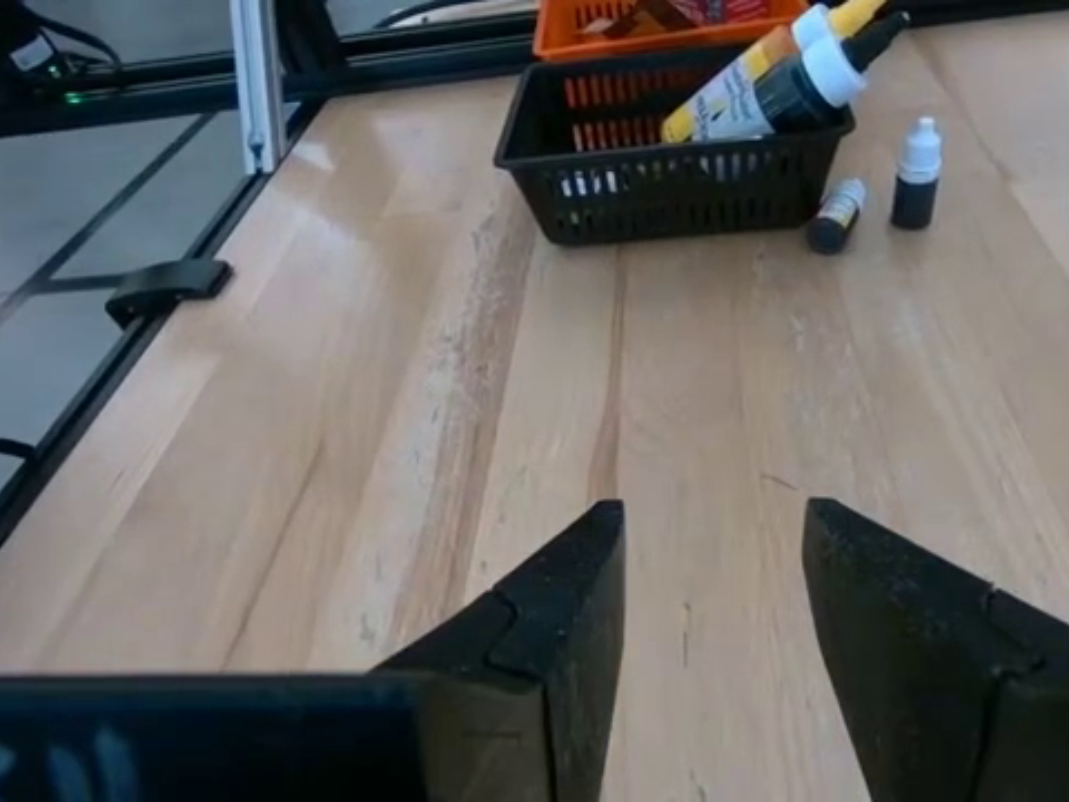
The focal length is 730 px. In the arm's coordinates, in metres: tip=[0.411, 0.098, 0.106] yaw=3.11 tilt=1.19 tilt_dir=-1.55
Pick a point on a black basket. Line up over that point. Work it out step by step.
Black basket: at (618, 188)
Going straight down, the gripper lands at: (745, 792)
Offset right in the image ~ -0.030 m
Offset up in the image ~ 0.241 m
Image right, in the arm's axes = (cos(yaw), sin(yaw)) = (cos(3.11), sin(3.11)) = (-1.000, 0.032)
Image up, in the arm's axes = (-sin(yaw), cos(yaw)) = (-0.032, -1.000)
Move = offset right * image right + offset up * image up = -0.030 * (-1.000, 0.032) + 0.241 * (-0.032, -1.000) = (0.022, -0.242) m
New position = tip + move = (0.411, 0.098) + (0.022, -0.242) = (0.433, -0.144) m
Length of the move = sqrt(0.022**2 + (-0.242)**2) = 0.243 m
Lined up already (within 0.02 m)? 0.243 >= 0.02, so no
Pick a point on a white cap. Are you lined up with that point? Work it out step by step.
White cap: at (918, 168)
Going straight down, the gripper lands at: (745, 792)
Offset right in the image ~ 0.101 m
Offset up in the image ~ 0.229 m
Image right, in the arm's axes = (cos(yaw), sin(yaw)) = (cos(3.11), sin(3.11)) = (-1.000, 0.032)
Image up, in the arm's axes = (-sin(yaw), cos(yaw)) = (-0.032, -1.000)
Move = offset right * image right + offset up * image up = 0.101 * (-1.000, 0.032) + 0.229 * (-0.032, -1.000) = (-0.108, -0.226) m
New position = tip + move = (0.411, 0.098) + (-0.108, -0.226) = (0.303, -0.128) m
Length of the move = sqrt((-0.108)**2 + (-0.226)**2) = 0.250 m
Lined up (within 0.02 m)? 0.250 >= 0.02, so no
